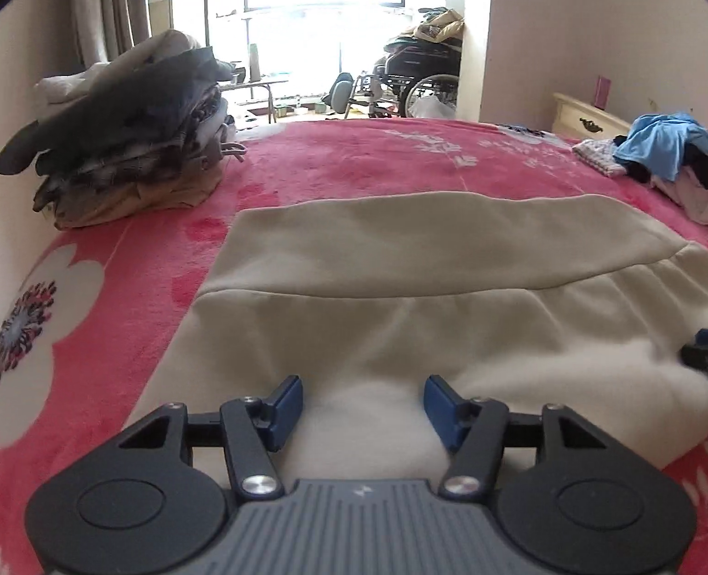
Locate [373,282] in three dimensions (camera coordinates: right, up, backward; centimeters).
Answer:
(1.1, 0.3, -19.3)

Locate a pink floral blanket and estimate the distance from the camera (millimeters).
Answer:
[359,152], 463 millimeters

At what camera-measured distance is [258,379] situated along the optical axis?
15.1 centimetres

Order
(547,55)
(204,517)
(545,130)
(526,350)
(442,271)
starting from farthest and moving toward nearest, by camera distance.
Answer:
(545,130) > (547,55) > (442,271) > (526,350) > (204,517)

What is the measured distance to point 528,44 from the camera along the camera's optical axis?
4.016ft

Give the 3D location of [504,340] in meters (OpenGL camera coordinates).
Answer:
(0.077, -0.027, -0.162)

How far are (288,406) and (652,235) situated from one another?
0.35 m

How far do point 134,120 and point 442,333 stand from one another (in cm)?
36.8

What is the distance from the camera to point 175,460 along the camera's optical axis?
0.199ft

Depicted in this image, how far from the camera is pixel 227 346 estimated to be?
15.9 centimetres

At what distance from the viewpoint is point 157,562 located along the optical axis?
0.113 feet

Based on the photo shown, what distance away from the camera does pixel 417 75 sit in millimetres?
1782

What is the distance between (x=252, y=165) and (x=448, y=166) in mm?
267

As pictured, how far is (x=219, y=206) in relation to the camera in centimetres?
34.9

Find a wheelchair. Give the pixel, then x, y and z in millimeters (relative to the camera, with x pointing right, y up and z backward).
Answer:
[419,78], at (392, 1289, -1796)

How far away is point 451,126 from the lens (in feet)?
1.98

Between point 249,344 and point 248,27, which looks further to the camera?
point 248,27

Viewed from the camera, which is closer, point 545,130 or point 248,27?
point 545,130

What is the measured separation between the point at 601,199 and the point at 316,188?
0.31 meters
